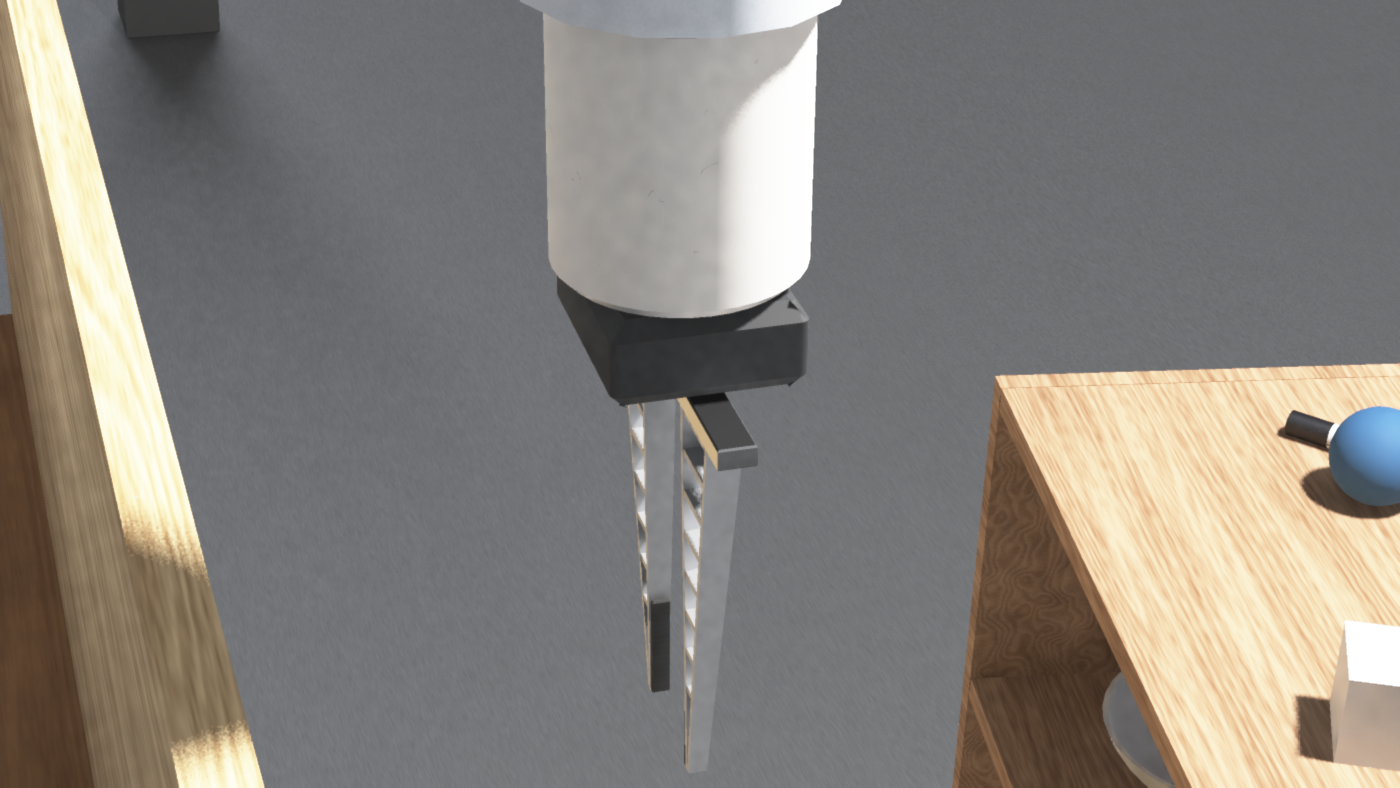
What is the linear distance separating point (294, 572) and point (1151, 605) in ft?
5.32

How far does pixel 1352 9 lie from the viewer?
4404mm

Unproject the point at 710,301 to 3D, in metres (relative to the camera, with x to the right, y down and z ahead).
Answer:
(0.003, -0.023, 0.631)

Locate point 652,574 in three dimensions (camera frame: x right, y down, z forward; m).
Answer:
(-0.013, 0.051, 0.729)

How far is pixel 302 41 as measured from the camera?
161.29 inches

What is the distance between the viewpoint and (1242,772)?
1.16m

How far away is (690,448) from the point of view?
0.66 m

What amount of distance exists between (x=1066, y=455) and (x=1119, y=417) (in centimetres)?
5.6

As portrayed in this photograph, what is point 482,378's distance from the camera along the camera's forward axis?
10.329 feet

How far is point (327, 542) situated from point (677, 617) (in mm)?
401

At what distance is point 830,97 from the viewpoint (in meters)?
3.97

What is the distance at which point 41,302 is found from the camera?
111.7cm

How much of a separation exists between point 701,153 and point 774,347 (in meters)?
0.06

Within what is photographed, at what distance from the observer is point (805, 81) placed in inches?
24.51

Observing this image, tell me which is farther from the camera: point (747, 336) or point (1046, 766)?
point (1046, 766)

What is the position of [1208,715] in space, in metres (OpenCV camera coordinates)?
(0.235, 0.149, 1.197)

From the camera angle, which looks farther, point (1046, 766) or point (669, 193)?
point (1046, 766)

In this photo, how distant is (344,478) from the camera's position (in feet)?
9.61

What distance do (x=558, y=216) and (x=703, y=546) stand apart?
0.09 meters

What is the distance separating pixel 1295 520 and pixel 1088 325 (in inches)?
78.52

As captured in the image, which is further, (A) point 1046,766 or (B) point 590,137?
(A) point 1046,766
